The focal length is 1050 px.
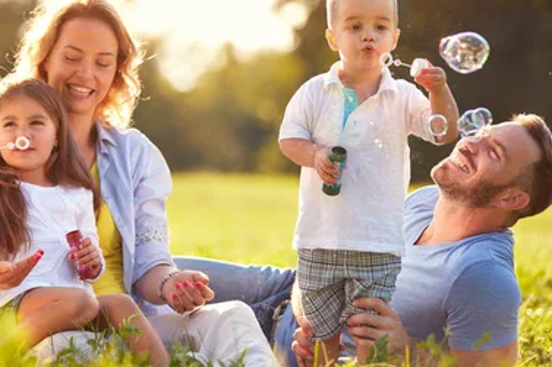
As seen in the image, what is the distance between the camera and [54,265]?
3780 mm

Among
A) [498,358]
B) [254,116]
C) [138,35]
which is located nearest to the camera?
[498,358]

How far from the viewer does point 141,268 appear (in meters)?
4.37

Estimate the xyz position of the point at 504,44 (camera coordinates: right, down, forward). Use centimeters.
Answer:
(449, -274, 2070)

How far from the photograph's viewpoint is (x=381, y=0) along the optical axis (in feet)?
12.8

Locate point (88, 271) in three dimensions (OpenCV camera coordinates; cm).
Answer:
(-68, 32, 377)

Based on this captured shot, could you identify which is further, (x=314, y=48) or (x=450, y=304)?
(x=314, y=48)

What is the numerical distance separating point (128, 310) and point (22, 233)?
1.56ft

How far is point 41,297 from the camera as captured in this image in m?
3.64

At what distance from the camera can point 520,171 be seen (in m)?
4.16

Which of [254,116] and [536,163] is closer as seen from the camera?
[536,163]

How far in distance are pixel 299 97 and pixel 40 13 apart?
132 cm

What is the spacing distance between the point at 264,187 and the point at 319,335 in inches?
698

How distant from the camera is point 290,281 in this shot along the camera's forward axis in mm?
4850

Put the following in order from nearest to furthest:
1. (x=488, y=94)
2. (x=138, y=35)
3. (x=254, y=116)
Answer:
(x=138, y=35) < (x=488, y=94) < (x=254, y=116)

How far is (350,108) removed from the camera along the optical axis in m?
4.06

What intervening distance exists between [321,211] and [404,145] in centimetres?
42

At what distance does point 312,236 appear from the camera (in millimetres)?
4047

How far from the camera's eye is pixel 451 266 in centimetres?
396

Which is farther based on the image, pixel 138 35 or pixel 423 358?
pixel 138 35

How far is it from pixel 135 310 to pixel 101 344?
0.30m

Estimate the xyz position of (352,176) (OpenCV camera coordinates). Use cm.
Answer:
(29, -3, 402)

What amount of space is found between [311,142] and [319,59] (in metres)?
19.5
